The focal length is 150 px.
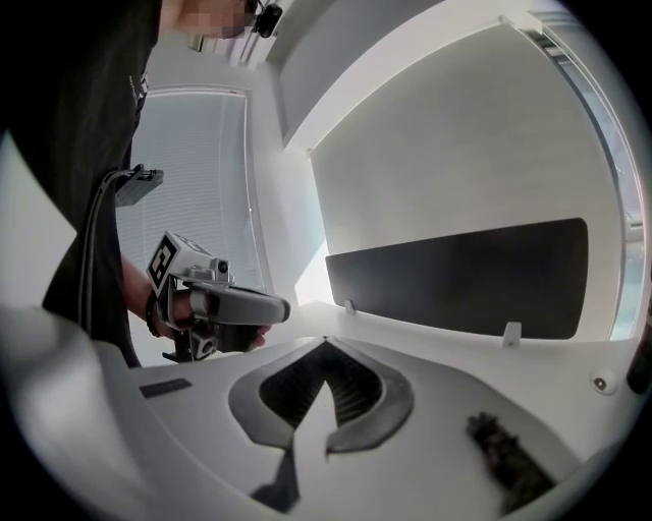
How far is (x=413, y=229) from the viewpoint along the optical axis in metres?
0.523

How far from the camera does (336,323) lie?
57.3cm

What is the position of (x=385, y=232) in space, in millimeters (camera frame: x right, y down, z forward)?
(246, -119, 619)

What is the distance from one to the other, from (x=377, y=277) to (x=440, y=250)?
0.212 m

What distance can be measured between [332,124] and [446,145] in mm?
635

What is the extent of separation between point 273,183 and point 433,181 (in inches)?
31.75

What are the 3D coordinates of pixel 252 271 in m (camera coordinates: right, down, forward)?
(-0.395, 0.056, 0.759)

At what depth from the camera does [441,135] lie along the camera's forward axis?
0.358 metres

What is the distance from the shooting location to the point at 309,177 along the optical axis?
94.7cm

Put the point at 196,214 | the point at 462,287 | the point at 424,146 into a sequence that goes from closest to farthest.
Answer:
the point at 462,287, the point at 424,146, the point at 196,214

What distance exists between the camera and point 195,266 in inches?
5.74

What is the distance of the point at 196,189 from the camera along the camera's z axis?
0.623 meters

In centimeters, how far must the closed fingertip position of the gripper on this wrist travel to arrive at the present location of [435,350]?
35.9

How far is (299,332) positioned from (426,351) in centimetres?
43.3

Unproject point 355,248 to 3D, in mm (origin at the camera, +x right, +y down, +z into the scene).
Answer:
(141, -60, 771)

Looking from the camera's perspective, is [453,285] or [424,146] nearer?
[453,285]

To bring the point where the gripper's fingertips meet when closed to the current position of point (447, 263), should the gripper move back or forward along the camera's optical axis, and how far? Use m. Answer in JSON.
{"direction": "forward", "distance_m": 0.193}

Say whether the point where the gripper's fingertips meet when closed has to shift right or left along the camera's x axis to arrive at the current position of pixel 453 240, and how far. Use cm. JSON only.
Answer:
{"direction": "right", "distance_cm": 28.4}

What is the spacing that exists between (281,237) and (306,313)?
0.435 meters

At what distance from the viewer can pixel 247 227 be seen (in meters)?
0.762

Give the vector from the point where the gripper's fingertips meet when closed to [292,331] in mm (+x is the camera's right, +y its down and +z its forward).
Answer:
(-129, 226, 462)

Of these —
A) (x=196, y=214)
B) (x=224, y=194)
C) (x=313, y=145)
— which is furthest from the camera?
(x=313, y=145)

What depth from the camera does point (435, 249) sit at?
1.039 ft

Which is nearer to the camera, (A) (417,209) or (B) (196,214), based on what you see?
(A) (417,209)

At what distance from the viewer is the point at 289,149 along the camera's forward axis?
0.872m

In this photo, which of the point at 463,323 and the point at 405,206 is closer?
the point at 463,323

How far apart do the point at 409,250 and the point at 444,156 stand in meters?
0.365
